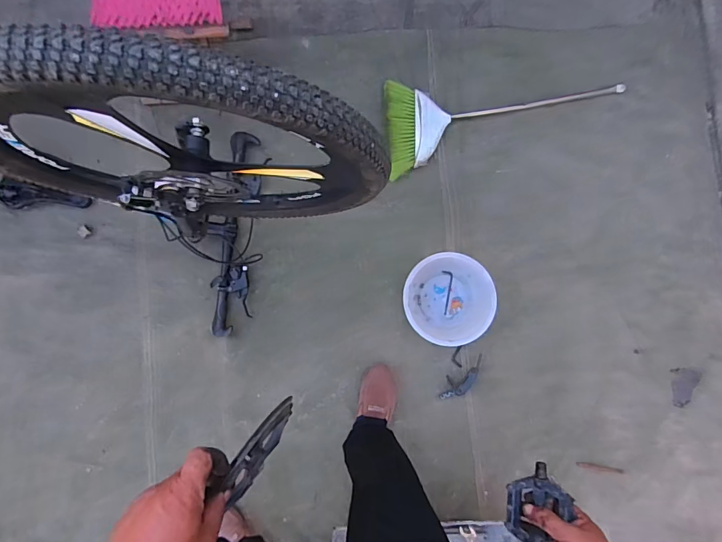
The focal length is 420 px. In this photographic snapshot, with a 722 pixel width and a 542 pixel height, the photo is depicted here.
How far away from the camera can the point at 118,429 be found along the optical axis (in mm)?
1143

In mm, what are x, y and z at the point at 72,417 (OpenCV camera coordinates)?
(-776, 394, 1138)

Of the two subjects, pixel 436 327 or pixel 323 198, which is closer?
pixel 323 198

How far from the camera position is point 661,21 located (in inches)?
52.59

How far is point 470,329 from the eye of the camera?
116.7 centimetres

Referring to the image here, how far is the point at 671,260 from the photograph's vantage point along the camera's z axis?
1.30 metres

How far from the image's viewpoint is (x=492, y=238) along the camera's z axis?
125.0 cm

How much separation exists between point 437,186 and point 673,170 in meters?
0.78

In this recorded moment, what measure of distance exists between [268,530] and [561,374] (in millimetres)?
943

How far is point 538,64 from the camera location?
4.412ft

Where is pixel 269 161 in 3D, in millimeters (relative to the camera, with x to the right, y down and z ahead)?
(-263, -315, 1204)

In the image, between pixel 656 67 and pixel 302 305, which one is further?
pixel 656 67

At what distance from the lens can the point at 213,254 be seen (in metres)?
1.15

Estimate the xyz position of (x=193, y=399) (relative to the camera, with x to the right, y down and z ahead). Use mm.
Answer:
(-456, 353, 1150)

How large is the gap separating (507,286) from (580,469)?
568mm

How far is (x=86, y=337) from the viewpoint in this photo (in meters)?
1.18

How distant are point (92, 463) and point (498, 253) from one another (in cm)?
128.6

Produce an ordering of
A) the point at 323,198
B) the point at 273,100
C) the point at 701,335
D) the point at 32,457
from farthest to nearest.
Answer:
the point at 701,335 > the point at 32,457 > the point at 323,198 > the point at 273,100

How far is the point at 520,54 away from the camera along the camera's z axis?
1338 mm

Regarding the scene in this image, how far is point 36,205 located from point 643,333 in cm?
178.0

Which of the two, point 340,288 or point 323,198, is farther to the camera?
point 340,288

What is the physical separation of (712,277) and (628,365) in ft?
1.29

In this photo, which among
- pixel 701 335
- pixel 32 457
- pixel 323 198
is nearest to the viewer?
pixel 323 198
